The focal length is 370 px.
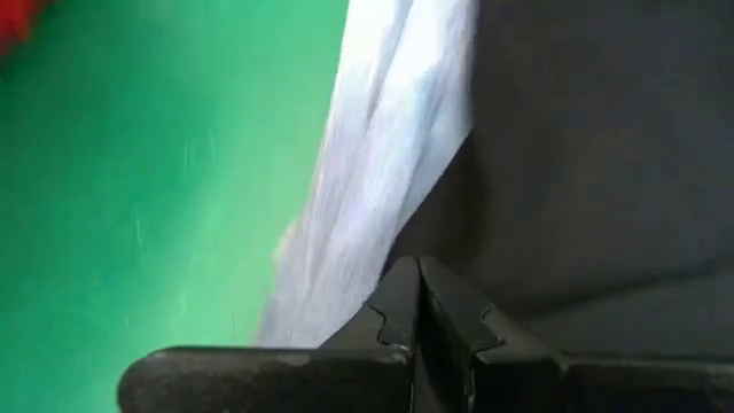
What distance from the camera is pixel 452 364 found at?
0.067 metres

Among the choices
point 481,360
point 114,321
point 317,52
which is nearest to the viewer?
point 481,360

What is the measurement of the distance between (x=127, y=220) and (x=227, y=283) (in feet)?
0.204

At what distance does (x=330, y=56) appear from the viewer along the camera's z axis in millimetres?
231

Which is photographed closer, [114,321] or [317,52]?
[114,321]

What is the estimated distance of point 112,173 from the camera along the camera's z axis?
19.6cm

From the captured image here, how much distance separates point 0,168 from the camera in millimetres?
191

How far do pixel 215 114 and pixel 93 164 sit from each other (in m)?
0.068

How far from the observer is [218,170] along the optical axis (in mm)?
202

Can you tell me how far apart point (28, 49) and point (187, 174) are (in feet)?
0.404

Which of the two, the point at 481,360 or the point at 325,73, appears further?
the point at 325,73

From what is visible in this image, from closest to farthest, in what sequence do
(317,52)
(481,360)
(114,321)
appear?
(481,360) < (114,321) < (317,52)

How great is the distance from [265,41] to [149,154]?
9.7 centimetres

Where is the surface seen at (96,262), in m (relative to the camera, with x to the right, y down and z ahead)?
(-0.135, 0.025, 0.182)

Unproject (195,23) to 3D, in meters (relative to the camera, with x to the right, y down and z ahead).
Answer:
(-0.109, -0.116, 0.229)

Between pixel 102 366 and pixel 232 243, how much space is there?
0.079 metres

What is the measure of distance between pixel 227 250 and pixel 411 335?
0.149 meters

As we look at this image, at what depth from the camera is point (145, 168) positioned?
0.199 m

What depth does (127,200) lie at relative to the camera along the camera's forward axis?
192 millimetres

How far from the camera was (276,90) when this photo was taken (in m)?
0.220

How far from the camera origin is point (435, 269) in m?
0.094

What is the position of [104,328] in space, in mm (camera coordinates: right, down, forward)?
(-125, 56, 174)
